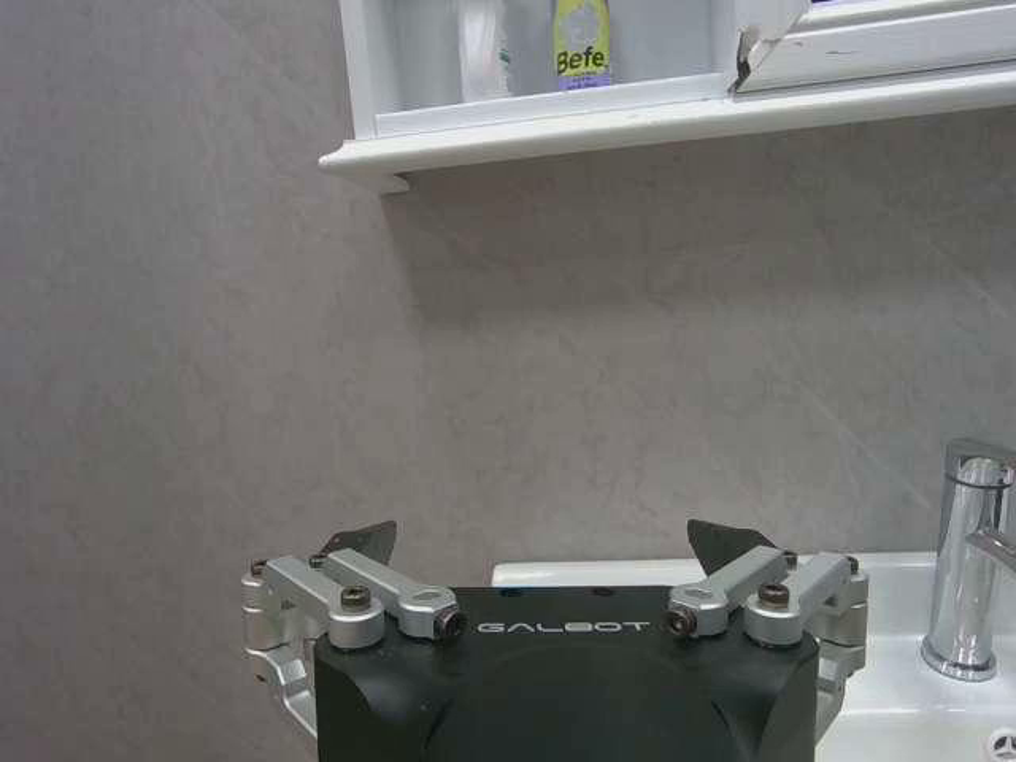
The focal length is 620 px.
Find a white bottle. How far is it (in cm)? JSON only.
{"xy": [484, 56], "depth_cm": 47.2}
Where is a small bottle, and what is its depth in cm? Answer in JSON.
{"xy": [573, 62], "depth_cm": 46.8}
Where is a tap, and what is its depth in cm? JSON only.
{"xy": [975, 543], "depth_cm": 46.4}
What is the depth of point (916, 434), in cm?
54.8
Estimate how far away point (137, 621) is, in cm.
69.3
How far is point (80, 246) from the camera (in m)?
0.624
